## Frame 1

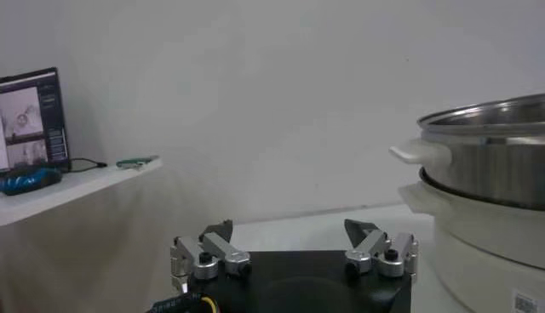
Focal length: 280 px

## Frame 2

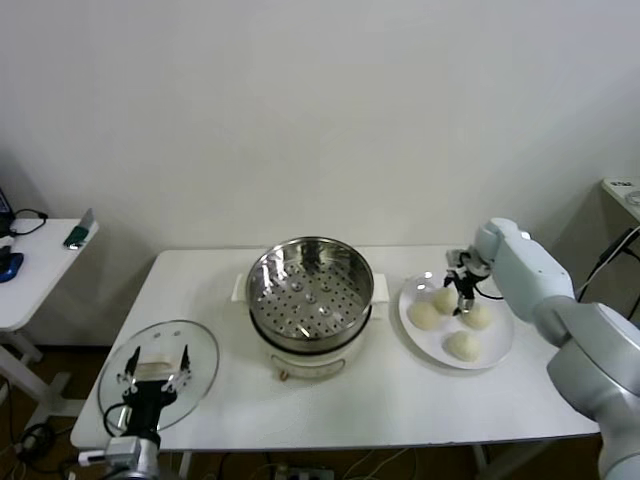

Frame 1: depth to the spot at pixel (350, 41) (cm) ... 62
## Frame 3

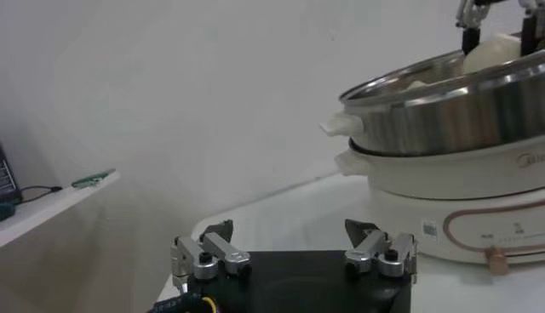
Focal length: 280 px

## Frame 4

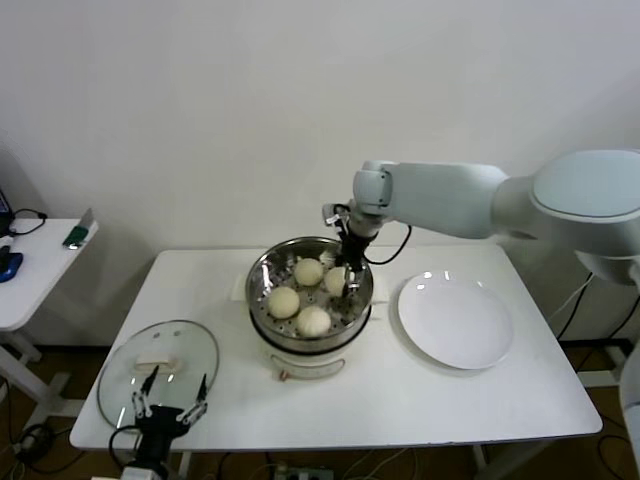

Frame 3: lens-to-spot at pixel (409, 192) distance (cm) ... 33
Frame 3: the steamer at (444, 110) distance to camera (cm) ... 27
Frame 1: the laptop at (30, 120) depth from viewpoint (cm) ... 68
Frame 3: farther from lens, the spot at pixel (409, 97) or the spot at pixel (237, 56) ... spot at pixel (237, 56)
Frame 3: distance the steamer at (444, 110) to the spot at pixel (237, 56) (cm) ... 52
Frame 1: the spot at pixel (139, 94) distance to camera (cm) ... 71
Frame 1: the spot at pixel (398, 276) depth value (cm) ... 15
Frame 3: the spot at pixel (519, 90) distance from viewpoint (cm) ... 24
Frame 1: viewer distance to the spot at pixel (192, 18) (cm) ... 66
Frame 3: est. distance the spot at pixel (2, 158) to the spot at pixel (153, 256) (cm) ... 42
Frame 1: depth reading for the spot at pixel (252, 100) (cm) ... 67
